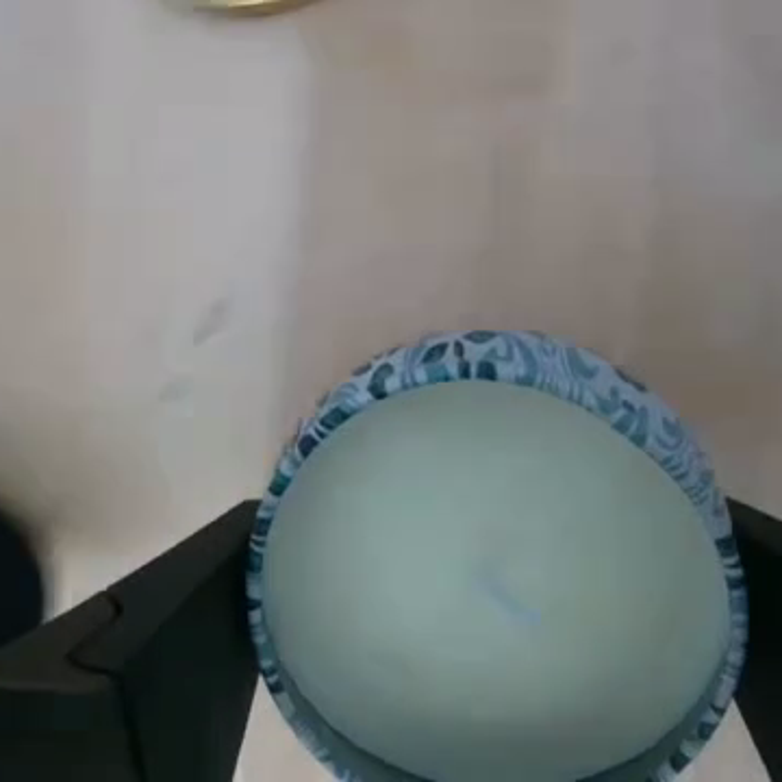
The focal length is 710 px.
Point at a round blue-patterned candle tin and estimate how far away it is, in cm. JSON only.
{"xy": [500, 611], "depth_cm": 8.9}
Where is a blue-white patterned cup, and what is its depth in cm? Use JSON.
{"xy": [524, 359], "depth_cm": 8.0}
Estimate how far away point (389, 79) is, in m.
0.135
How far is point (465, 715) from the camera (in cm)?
9.2
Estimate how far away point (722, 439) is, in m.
0.137
